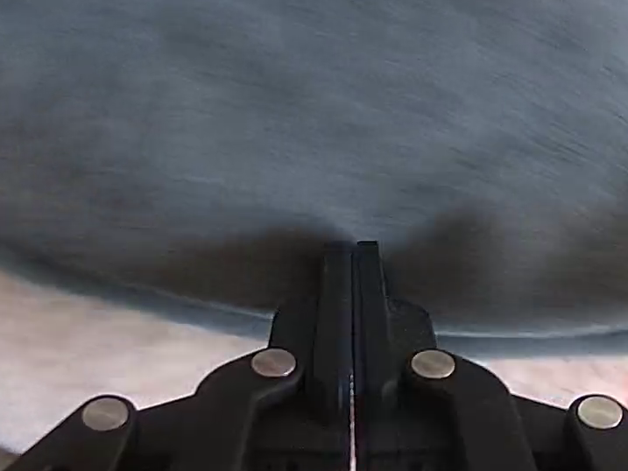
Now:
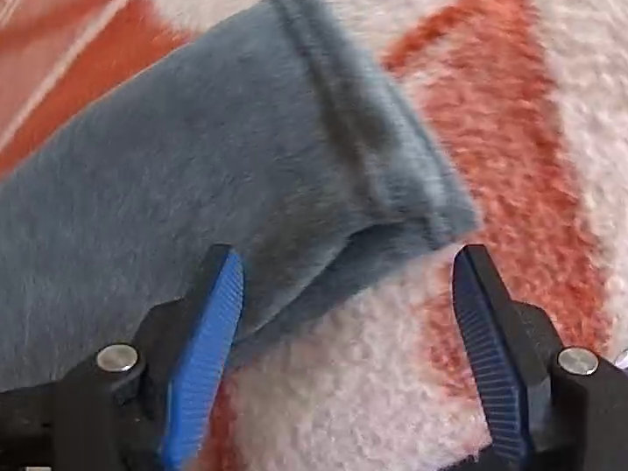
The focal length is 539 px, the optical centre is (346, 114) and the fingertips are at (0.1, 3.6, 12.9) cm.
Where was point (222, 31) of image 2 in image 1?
out of view
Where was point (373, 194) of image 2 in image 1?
out of view
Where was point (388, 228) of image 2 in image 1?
out of view
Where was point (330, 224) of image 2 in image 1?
out of view
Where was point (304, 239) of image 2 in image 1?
out of view
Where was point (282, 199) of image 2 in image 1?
out of view
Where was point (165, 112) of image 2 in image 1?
[534, 6]
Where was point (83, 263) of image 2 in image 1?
[274, 85]
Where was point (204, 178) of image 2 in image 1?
[530, 116]
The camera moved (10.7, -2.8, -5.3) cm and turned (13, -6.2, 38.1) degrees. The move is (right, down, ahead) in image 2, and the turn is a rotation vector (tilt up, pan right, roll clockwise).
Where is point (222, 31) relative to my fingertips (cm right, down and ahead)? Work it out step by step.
Match in image 1: out of view, so can't triangulate
Estimated depth ~ 18.9 cm
Right of the camera ~ -4.5 cm
Down from the camera ~ -3.0 cm
Offset = (right, down, depth) - fingertips = (-4.5, -3.0, 18.9) - (0.1, 3.6, 12.9) = (-4.6, -6.6, 6.0) cm
Would the fingertips close on that exact spot? no
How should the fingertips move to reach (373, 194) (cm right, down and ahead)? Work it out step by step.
Match in image 1: out of view, so can't triangulate
Estimated depth ~ 14.0 cm
Right of the camera = (x - centre x) * depth / focal length = (373 - 346) * 14.0 / 539 = 0.7 cm
Down from the camera = (y - centre y) * depth / focal length = (194 - 114) * 14.0 / 539 = 2.1 cm
Offset = (right, down, depth) - fingertips = (0.7, 2.1, 14.0) - (0.1, 3.6, 12.9) = (0.6, -1.5, 1.1) cm
Would the fingertips close on that exact spot? maybe
